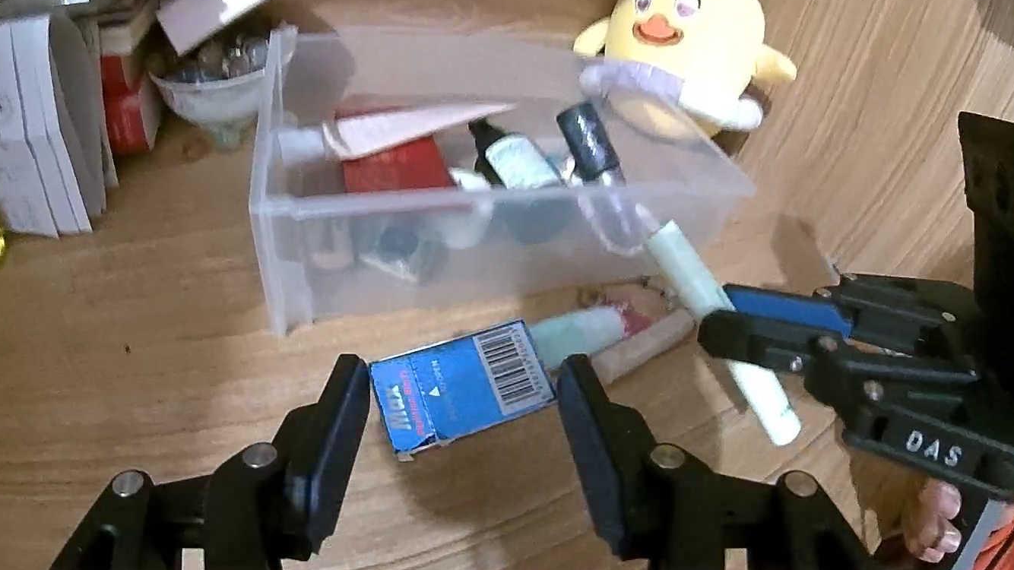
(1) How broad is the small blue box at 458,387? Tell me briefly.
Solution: 2.6 cm
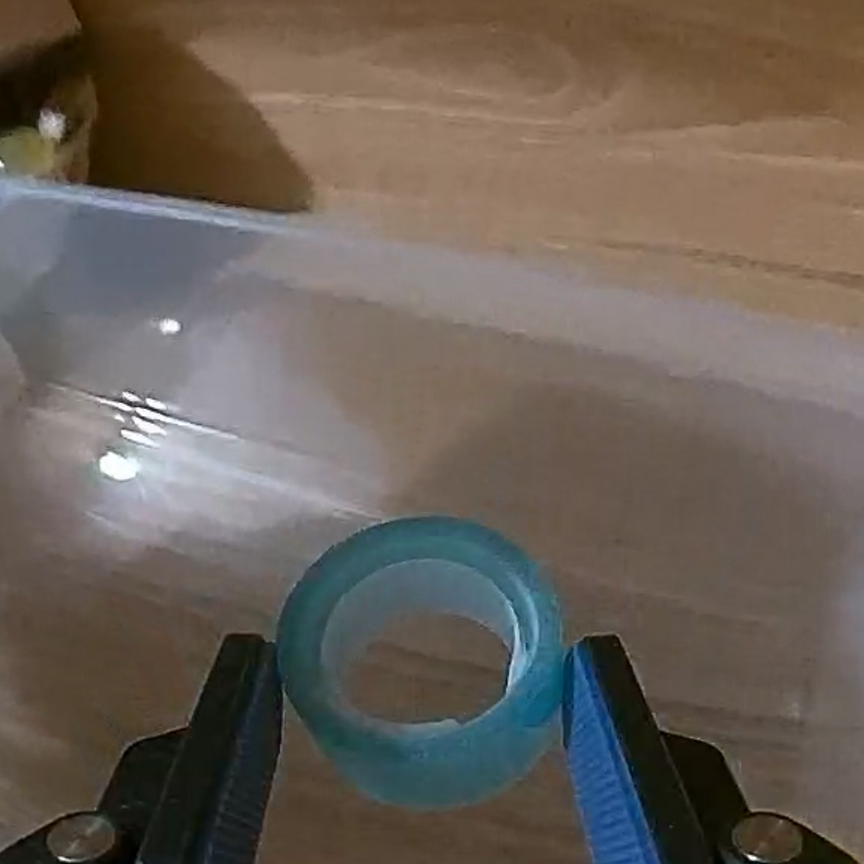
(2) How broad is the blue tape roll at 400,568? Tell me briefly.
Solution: 3.8 cm
